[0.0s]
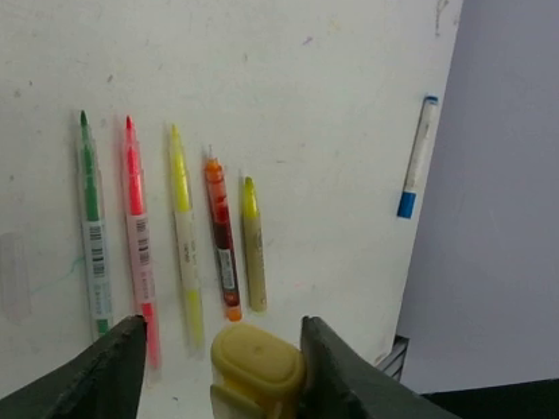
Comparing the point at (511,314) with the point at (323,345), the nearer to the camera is the point at (323,345).
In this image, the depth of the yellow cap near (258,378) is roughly 5.0 in.
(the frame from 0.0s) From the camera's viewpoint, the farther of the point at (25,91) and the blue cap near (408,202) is the blue cap near (408,202).
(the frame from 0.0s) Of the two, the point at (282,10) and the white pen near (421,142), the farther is the white pen near (421,142).
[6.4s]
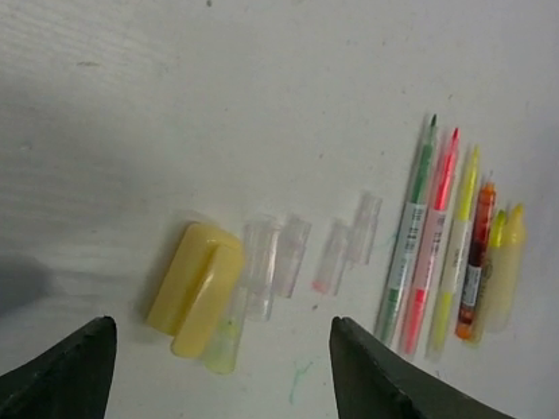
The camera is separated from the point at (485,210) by 13.4 in.
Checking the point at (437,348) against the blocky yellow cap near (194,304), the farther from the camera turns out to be the point at (437,348).
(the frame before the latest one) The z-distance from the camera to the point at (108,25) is 8.5 in.
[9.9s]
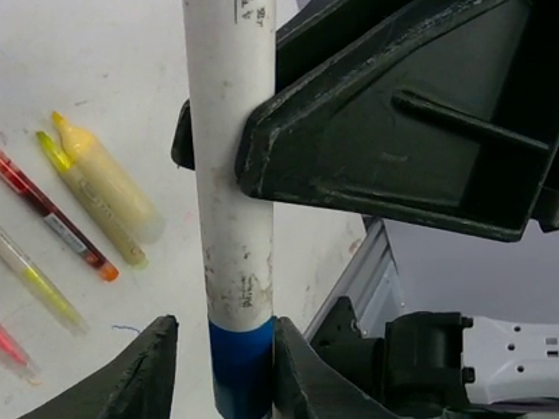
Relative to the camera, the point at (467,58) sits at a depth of 4.8 in.
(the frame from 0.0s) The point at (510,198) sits 27.7 in from the camera.
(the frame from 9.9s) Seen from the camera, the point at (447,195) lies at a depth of 5.1 in.
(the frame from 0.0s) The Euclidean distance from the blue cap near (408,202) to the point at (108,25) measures 18.4 in.
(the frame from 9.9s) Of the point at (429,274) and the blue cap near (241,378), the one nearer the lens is the blue cap near (241,378).
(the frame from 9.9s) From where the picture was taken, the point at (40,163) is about 11.4 in away.
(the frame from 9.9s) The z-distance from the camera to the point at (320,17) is 4.5 in.
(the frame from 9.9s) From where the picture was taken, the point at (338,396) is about 3.5 in away.
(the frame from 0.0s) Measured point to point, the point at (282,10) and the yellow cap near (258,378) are 10.1 in apart.
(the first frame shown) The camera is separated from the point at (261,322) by 15.2 in.
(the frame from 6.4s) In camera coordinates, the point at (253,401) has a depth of 9.3 in.
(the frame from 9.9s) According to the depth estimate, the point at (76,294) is 11.6 in from the camera.
